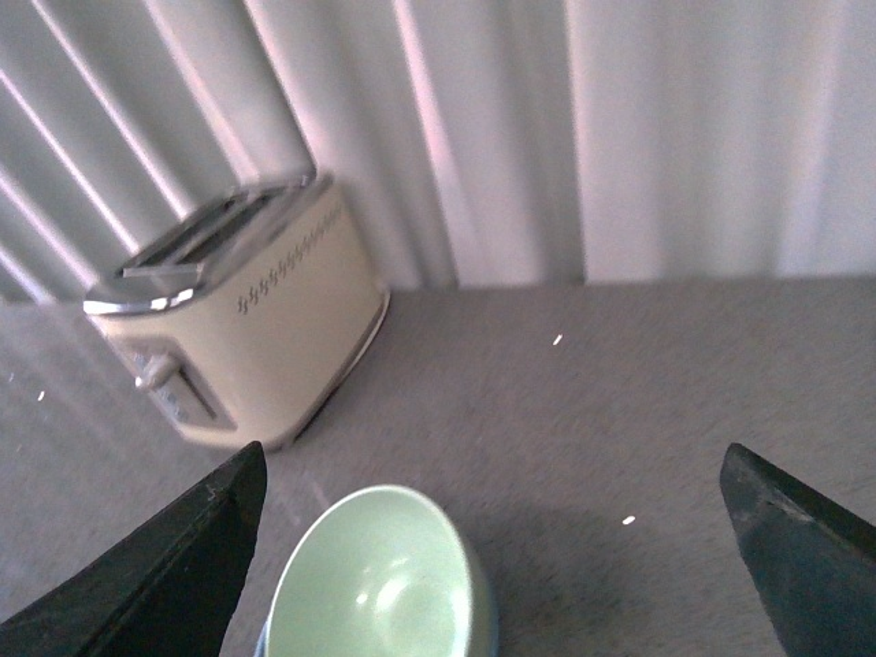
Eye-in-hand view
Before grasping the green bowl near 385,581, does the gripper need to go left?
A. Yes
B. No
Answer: A.
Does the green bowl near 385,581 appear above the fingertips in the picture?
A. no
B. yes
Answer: A.
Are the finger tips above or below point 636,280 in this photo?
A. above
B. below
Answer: B.
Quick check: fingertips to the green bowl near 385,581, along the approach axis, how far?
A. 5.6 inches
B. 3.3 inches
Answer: A.
